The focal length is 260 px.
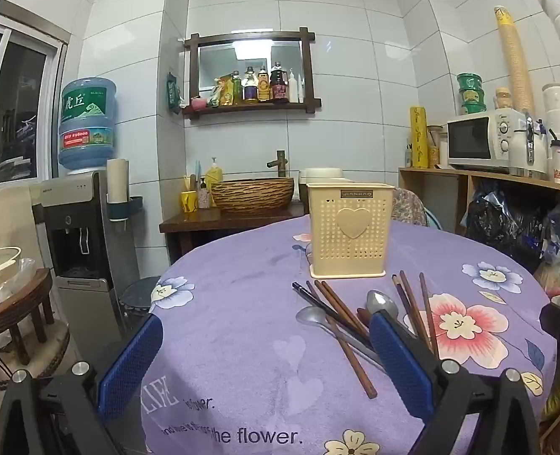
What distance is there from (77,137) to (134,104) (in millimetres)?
321

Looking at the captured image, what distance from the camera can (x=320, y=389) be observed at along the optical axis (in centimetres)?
19.5

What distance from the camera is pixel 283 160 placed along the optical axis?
4.437 ft

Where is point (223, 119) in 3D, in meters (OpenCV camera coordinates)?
(-0.319, -0.624, 1.366)

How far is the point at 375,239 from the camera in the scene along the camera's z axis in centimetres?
41.0

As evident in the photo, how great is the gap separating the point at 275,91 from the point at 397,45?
38.69 inches

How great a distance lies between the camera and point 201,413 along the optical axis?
16.9cm

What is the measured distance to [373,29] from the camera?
1.273 metres

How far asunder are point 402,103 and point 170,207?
1.512 m

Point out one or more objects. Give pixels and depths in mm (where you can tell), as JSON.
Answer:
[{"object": "basket sink", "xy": [253, 195], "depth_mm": 1039}, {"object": "microwave", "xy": [484, 140]}, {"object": "round purple floral table", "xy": [232, 294], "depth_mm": 381}, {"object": "cream perforated utensil holder", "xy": [348, 235], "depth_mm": 408}, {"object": "water dispenser", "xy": [85, 226]}]

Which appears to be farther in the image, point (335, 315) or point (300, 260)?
point (300, 260)

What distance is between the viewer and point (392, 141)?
1451mm

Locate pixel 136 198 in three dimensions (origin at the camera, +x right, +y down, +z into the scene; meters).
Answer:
(-0.587, -0.126, 0.937)

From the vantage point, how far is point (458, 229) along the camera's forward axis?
116.3 cm

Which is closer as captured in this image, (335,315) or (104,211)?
(335,315)

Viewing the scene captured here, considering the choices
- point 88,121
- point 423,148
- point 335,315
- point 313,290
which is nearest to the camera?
point 335,315

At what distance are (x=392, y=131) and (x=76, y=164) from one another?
5.543 feet

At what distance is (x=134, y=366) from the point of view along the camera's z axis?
0.234 ft
